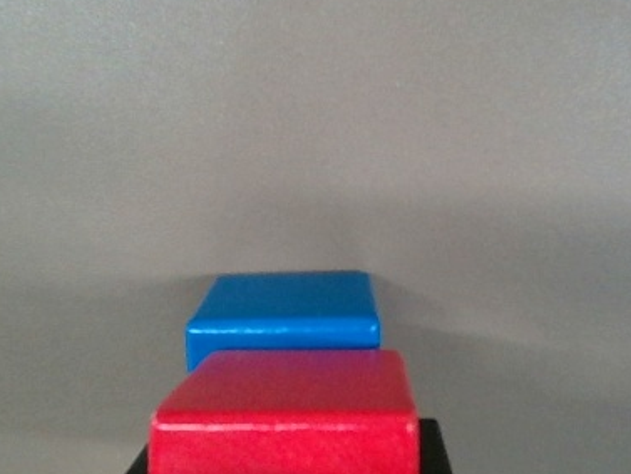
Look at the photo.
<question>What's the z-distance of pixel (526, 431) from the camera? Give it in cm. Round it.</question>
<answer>It's roughly 22 cm from the lens.</answer>
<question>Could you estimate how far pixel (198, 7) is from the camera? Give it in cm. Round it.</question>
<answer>Its depth is about 19 cm.</answer>
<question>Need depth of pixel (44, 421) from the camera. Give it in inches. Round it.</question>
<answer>About 9 in.</answer>
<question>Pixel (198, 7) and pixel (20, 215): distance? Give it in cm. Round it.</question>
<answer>Somewhere around 9 cm.</answer>
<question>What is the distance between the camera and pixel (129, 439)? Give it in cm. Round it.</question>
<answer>22 cm or so.</answer>
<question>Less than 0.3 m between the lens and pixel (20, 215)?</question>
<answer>Yes</answer>
